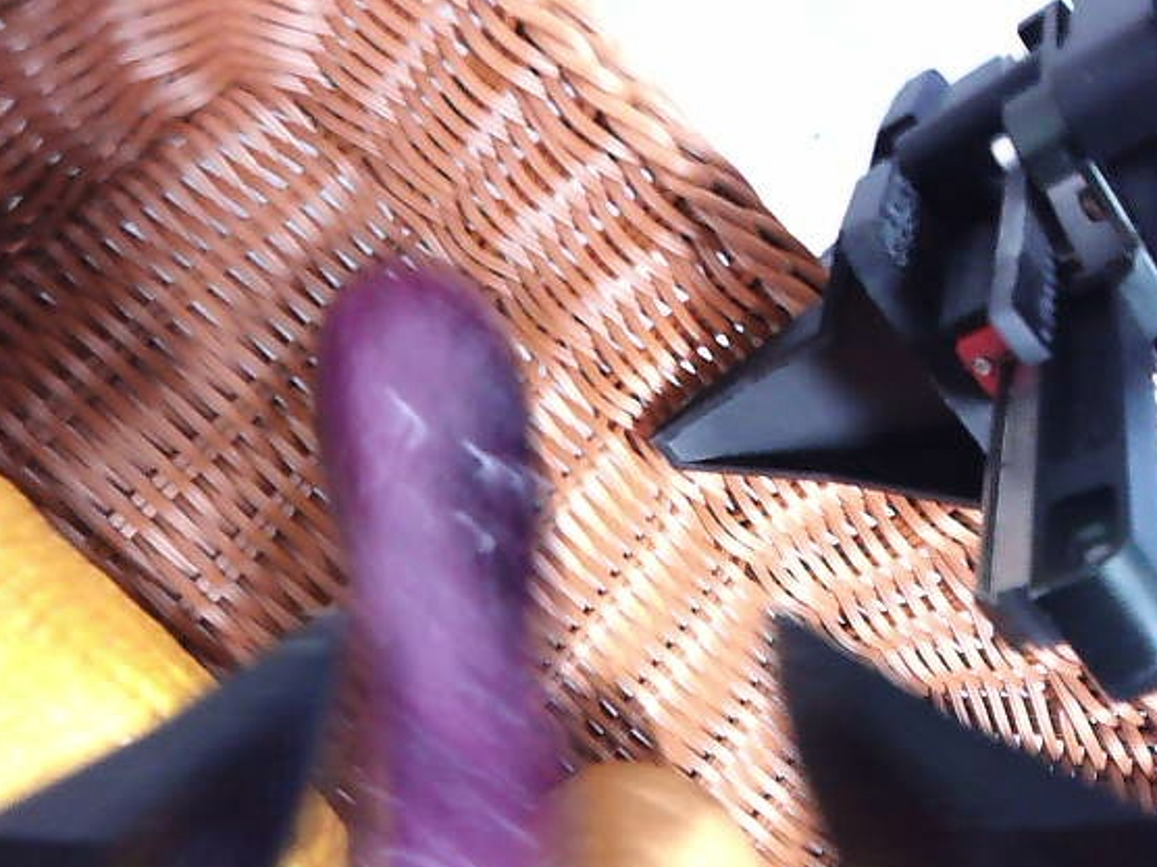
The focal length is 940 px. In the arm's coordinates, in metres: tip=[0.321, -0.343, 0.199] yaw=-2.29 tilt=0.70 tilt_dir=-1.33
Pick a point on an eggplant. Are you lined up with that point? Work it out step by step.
Eggplant: pixel (429, 572)
Going straight down, the gripper lands at: (551, 641)
Offset right in the image ≈ -0.019 m
Offset up in the image ≈ 0.009 m
Image right, in the arm's axes = (cos(yaw), sin(yaw)) = (cos(-2.29), sin(-2.29)) = (-0.659, -0.752)
Image up, in the arm's axes = (-sin(yaw), cos(yaw)) = (0.752, -0.659)
Move = offset right × image right + offset up × image up = -0.019 × (-0.659, -0.752) + 0.009 × (0.752, -0.659) = (0.019, 0.008) m
New position = tip + move = (0.321, -0.343) + (0.019, 0.008) = (0.340, -0.335) m
Length of the move = √(0.019² + 0.008²) = 0.021 m
Lined up (within 0.02 m)? 0.021 ≥ 0.02, so no
